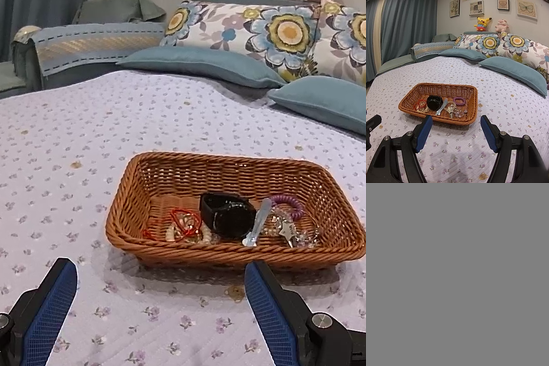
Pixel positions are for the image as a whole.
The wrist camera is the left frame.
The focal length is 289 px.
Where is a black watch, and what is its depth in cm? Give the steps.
Pixel: (227, 214)
Edges: (200, 212), (254, 220)
Size in pixels = √((254 - 200)² + (220 - 212)²) = 55 px
True size ≈ 6.4 cm
Depth = focal length · true size / size in pixels = 289 · 6.4 / 55 = 33.6 cm
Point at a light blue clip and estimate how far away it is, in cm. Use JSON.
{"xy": [255, 226], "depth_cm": 32.9}
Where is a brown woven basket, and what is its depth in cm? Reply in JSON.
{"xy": [332, 188], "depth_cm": 34.2}
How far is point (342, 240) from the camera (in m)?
0.292
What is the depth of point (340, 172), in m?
0.518
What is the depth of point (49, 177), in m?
0.453
